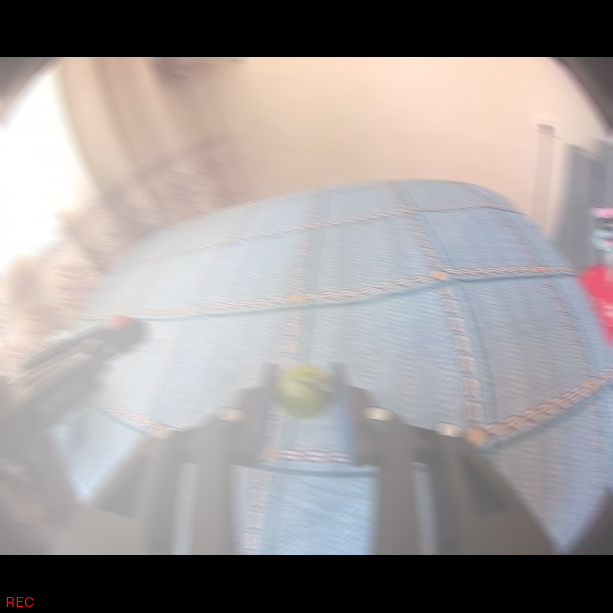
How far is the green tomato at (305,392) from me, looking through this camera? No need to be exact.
10 centimetres.

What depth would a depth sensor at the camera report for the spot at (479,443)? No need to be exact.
9 centimetres.

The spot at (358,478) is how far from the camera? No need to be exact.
10 centimetres.

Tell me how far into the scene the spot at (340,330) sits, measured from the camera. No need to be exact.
18 centimetres.

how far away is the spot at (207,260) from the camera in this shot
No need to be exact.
29 centimetres.

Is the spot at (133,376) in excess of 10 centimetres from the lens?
Yes.

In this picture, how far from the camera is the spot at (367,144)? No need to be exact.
74 centimetres.

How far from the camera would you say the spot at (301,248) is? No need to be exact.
25 centimetres.

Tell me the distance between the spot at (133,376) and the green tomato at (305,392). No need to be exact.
21 centimetres.

